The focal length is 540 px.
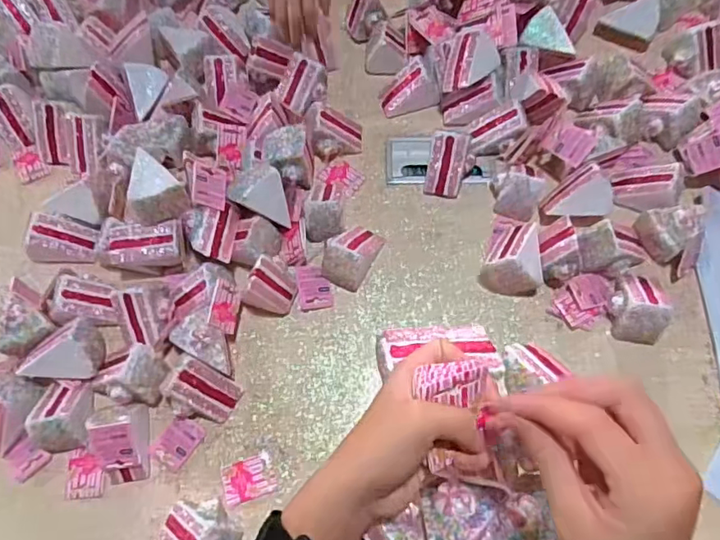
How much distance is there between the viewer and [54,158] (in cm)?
78.4

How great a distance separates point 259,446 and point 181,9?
28.21 inches

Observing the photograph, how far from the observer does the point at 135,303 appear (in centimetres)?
65.7

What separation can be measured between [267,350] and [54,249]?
31.7cm

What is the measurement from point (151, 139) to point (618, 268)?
64.4 centimetres

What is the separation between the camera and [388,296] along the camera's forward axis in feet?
2.315

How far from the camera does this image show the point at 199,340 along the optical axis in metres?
0.626

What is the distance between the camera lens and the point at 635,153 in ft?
2.523

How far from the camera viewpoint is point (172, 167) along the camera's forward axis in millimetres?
759

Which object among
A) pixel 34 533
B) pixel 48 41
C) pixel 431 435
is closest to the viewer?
pixel 431 435

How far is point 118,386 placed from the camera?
620mm

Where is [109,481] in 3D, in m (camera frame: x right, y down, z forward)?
(-0.290, 0.245, 0.621)

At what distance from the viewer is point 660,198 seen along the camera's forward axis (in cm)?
70.1

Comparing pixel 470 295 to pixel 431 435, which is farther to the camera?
pixel 470 295

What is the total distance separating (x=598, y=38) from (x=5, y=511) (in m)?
1.046

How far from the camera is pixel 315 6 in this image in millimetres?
794

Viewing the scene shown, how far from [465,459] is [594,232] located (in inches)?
18.04

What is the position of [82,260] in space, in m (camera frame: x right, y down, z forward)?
(-0.376, -0.013, 0.727)

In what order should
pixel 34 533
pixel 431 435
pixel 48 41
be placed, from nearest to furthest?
1. pixel 431 435
2. pixel 34 533
3. pixel 48 41

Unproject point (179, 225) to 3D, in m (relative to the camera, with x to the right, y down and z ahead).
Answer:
(-0.226, -0.056, 0.672)

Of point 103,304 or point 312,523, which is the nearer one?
point 312,523

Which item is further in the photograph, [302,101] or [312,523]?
[302,101]

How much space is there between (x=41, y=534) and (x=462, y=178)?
68.5 cm
